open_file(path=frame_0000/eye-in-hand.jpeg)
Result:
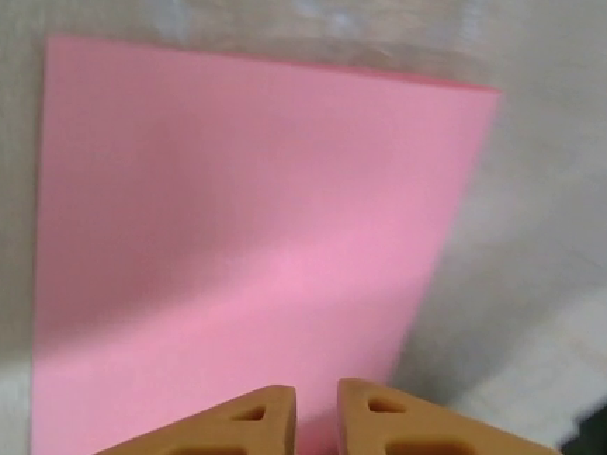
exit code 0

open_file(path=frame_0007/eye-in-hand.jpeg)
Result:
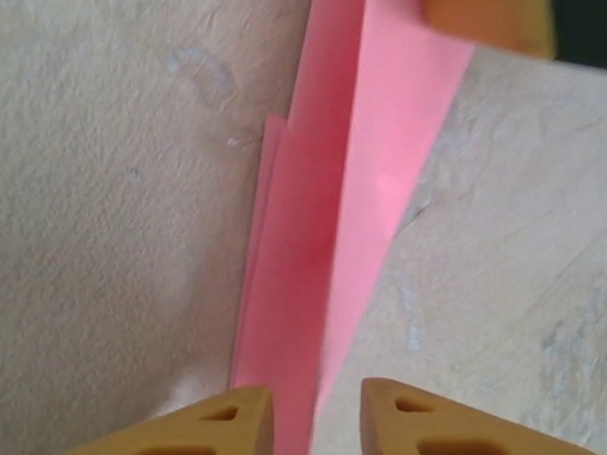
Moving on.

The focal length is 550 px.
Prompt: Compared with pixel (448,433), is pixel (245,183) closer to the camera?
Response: Nope

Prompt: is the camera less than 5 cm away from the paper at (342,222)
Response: Nope

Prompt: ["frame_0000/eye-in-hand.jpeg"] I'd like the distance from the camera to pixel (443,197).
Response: 14.3 cm

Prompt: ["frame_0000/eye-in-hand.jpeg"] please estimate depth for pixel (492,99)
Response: 13.6 cm

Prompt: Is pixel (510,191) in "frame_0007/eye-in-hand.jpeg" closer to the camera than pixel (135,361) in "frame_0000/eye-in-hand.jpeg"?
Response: Nope

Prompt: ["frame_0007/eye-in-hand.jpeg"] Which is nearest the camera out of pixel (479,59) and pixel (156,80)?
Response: Pixel (156,80)

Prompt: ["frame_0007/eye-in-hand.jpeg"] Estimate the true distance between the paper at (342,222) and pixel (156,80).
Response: 5.1 cm

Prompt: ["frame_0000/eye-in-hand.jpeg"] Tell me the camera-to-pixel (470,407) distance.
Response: 22.6 cm

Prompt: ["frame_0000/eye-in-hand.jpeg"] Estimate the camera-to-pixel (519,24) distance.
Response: 12.9 cm

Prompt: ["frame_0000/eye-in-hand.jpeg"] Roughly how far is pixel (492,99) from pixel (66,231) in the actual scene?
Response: 10.3 cm

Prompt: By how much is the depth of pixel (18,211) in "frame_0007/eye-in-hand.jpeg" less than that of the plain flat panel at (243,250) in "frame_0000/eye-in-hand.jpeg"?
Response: 2.7 cm

